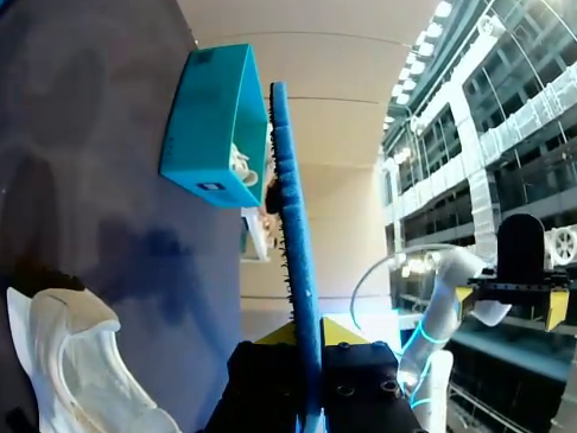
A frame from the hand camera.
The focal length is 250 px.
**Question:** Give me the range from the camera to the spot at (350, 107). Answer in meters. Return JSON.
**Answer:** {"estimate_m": 2.305}

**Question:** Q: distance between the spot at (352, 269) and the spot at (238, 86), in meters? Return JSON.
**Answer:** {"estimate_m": 2.188}

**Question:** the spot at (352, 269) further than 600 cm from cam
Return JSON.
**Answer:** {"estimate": false}

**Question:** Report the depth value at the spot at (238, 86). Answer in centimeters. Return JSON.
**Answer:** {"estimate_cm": 42.2}

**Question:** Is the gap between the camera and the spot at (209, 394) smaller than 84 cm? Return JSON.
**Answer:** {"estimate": true}

